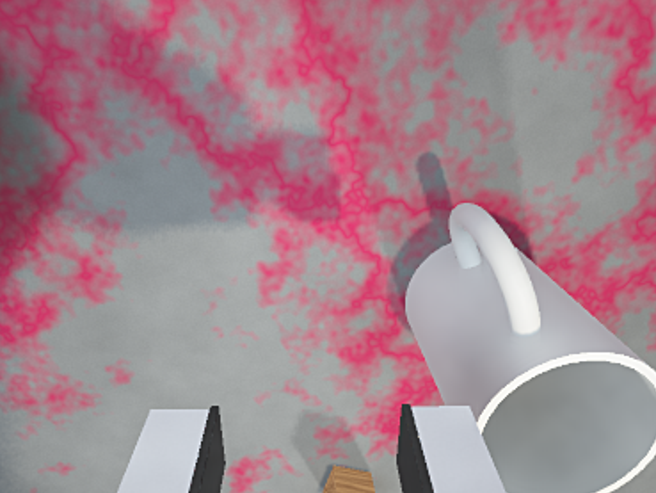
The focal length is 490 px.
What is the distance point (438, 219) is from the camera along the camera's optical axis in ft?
0.790

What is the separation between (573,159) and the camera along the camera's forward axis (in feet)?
0.770

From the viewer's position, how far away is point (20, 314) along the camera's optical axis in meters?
0.242

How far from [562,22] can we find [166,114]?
0.561 feet

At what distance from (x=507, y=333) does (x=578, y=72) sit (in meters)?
0.125

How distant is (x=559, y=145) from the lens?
0.760 feet

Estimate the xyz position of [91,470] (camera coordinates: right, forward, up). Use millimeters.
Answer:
(-140, 283, -133)

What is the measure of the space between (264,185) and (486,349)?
11.9cm

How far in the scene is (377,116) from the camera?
0.220 m

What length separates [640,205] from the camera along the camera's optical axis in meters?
0.247

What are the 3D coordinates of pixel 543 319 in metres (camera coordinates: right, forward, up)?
(0.075, 0.173, -0.026)

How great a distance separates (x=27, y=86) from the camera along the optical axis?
8.02 inches

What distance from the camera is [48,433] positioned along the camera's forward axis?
0.271 m

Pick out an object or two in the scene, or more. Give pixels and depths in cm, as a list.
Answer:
- mug [555, 412]: 21.3 cm
